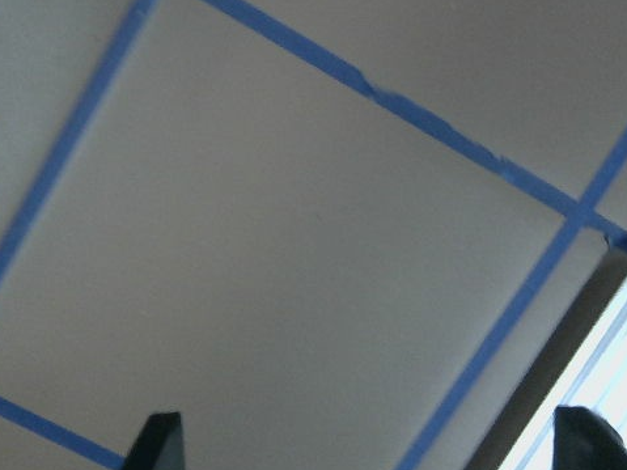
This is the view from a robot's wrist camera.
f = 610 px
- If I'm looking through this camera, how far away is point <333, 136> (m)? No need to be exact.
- 0.29 meters
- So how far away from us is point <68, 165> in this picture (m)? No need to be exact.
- 0.29 meters
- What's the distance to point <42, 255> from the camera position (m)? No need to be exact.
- 0.30 meters
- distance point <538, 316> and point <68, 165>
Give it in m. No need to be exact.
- 0.24 meters
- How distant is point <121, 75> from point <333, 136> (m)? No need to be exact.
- 0.10 meters
